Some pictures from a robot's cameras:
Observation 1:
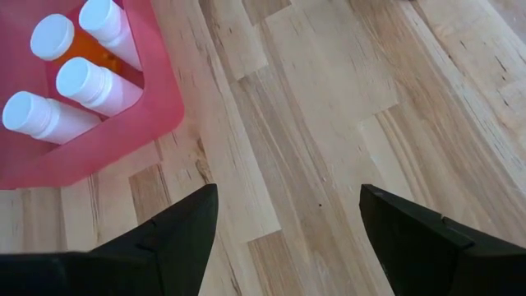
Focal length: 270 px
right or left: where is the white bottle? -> Left.
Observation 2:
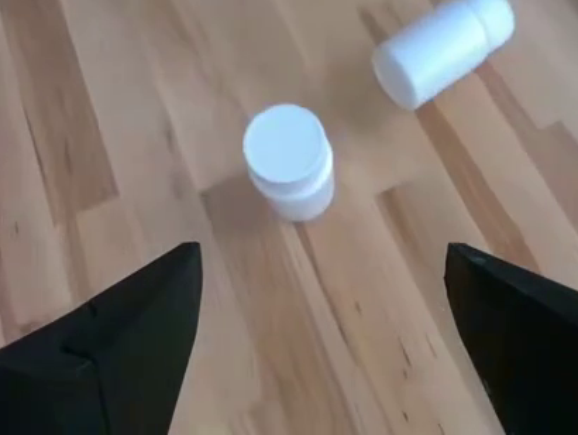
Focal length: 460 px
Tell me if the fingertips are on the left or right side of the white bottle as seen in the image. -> Left.
